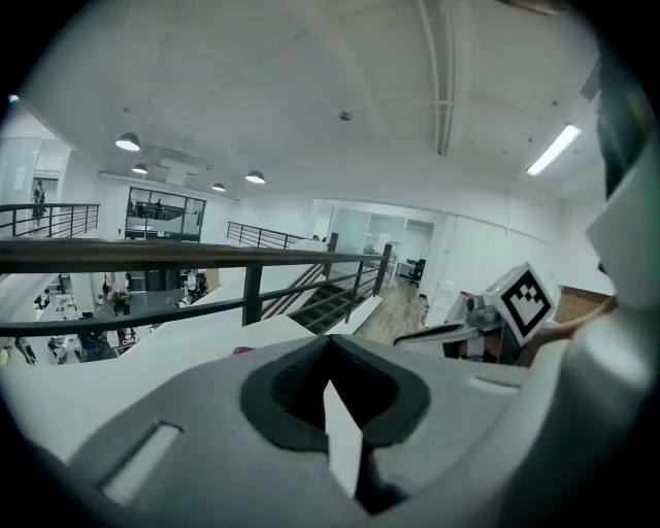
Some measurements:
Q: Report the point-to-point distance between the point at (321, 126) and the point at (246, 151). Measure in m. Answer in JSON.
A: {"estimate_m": 2.59}
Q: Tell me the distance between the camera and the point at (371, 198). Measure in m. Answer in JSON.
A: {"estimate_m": 3.46}
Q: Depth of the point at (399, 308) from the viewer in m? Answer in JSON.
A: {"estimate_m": 3.28}
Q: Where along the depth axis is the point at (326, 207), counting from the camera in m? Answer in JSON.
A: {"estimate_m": 5.46}
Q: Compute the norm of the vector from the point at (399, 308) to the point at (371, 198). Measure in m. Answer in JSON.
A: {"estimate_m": 2.64}
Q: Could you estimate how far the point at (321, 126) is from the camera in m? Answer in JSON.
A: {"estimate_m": 2.85}
